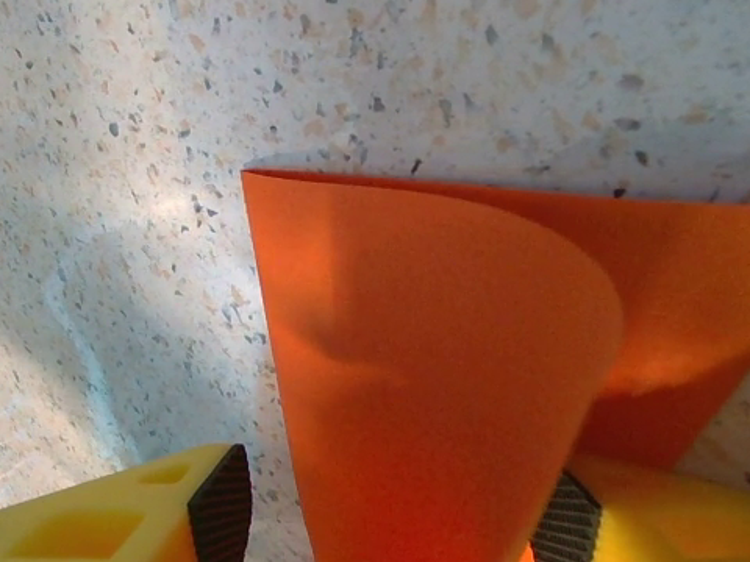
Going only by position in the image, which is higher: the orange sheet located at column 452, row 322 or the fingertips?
the orange sheet located at column 452, row 322
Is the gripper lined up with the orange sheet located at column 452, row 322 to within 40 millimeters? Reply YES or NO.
YES
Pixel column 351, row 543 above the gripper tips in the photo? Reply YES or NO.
NO
